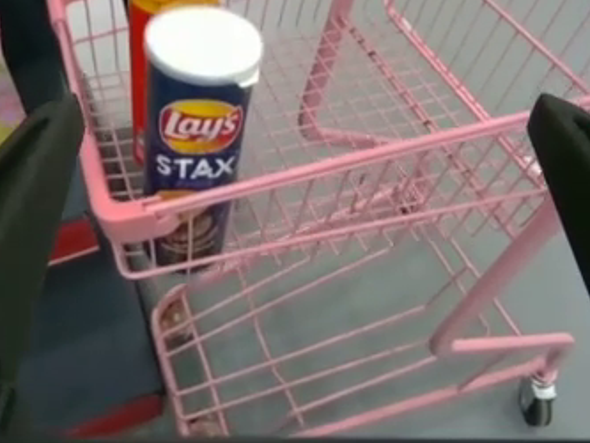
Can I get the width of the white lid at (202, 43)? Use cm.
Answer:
6.4cm
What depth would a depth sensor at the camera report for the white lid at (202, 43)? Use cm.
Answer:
31.4cm
